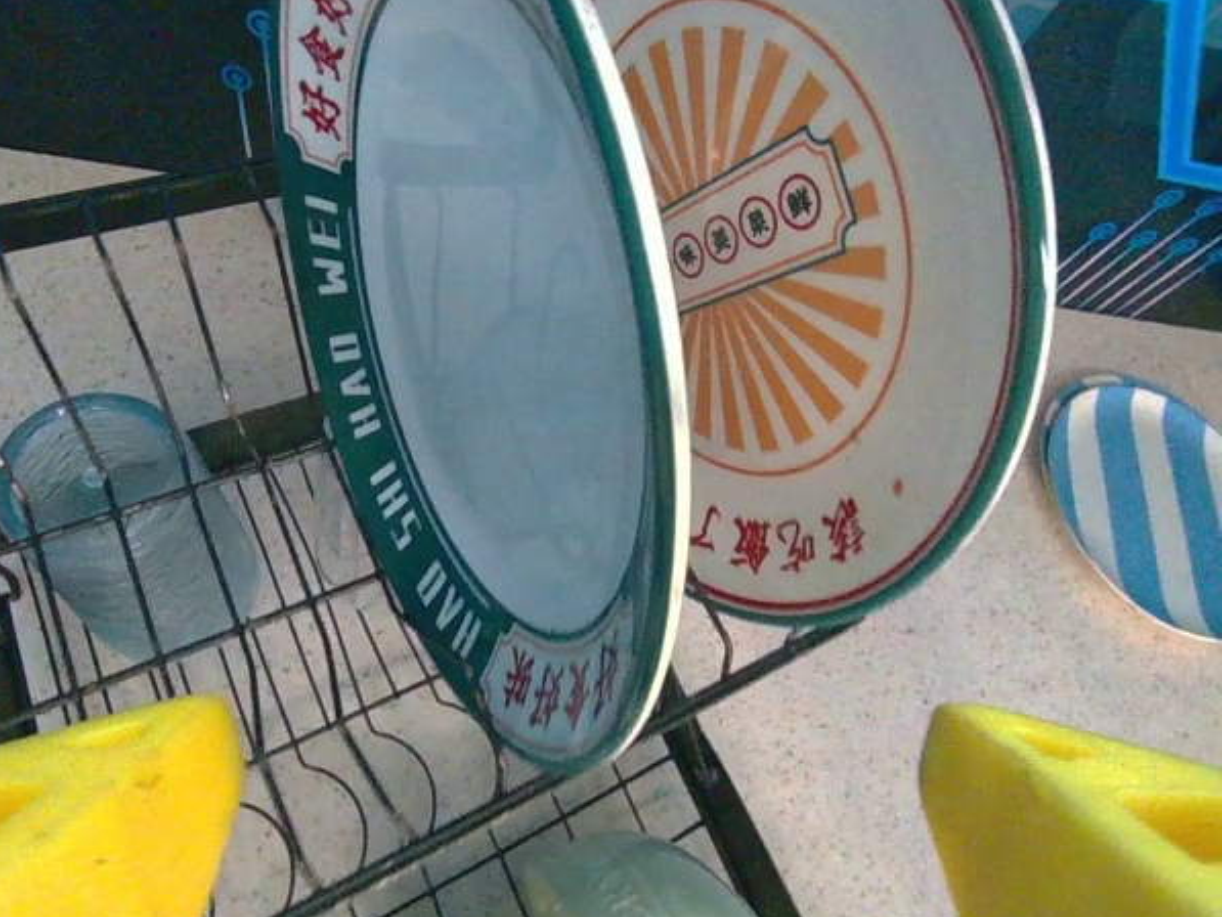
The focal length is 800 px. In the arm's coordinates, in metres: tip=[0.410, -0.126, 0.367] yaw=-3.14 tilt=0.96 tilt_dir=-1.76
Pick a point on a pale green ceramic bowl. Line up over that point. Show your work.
Pale green ceramic bowl: at (619, 887)
Spot straight below the gripper: (401, 821)
Error right in the picture ≈ 0.073 m
Error up in the picture ≈ -0.023 m
Picture right, in the arm's axes = (cos(yaw), sin(yaw)) = (cos(-3.14), sin(-3.14)) = (-1.000, -0.002)
Picture up, in the arm's axes = (-sin(yaw), cos(yaw)) = (0.002, -1.000)
Move = error right × picture right + error up × picture up = 0.073 × (-1.000, -0.002) + (-0.023) × (0.002, -1.000) = (-0.073, 0.023) m
Goal = tip + move = (0.410, -0.126) + (-0.073, 0.023) = (0.337, -0.103) m
Distance to move = √((-0.073)² + 0.023²) = 0.077 m
Lined up already (within 0.02 m)? 0.077 ≥ 0.02, so no
